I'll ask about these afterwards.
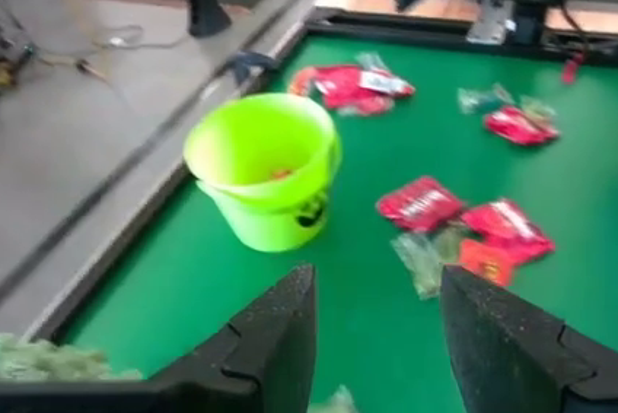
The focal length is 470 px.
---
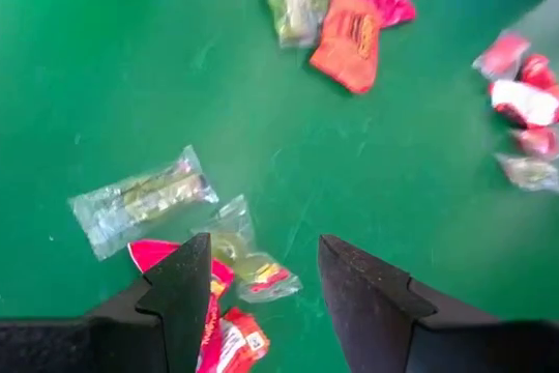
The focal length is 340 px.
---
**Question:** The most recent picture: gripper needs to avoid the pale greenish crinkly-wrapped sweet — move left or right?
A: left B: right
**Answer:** B

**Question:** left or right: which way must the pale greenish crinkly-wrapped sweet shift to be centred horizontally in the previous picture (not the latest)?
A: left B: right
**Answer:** B

